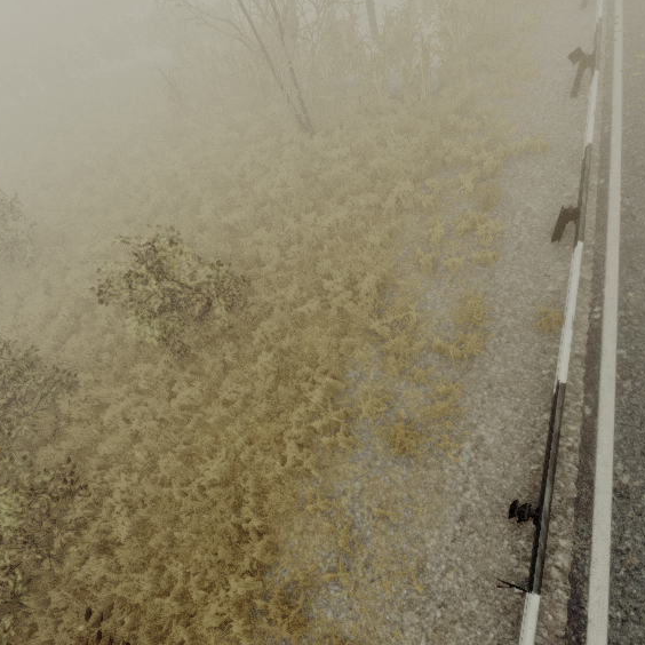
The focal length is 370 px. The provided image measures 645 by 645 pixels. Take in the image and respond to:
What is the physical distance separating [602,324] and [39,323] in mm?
12456

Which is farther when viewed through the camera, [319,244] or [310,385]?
[319,244]

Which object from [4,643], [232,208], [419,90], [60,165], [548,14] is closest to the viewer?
[4,643]

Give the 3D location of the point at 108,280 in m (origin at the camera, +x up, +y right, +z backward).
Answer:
(0.73, -3.80, -6.40)

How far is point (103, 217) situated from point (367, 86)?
9668mm

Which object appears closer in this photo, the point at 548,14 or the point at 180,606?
the point at 180,606

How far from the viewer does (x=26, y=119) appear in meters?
20.2

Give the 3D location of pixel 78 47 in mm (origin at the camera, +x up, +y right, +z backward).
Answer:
(17515, -15595, -23483)

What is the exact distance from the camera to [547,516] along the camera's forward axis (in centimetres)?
419

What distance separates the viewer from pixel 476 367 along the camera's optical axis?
236 inches

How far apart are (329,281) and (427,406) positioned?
10.5 ft

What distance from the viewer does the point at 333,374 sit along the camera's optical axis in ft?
21.3

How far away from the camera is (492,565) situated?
448cm

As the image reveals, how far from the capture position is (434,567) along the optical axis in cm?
461

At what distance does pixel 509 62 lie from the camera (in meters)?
11.1

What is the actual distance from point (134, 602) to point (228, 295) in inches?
211

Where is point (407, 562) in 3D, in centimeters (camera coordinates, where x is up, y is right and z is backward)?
(-313, 111, -471)

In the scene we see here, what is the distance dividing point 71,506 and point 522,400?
751 centimetres

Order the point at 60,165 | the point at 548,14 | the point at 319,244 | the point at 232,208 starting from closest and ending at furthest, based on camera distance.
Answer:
the point at 319,244, the point at 232,208, the point at 548,14, the point at 60,165

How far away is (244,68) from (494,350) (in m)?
12.1

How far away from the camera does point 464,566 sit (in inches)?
179

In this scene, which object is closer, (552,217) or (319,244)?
(552,217)

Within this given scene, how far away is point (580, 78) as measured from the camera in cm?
904
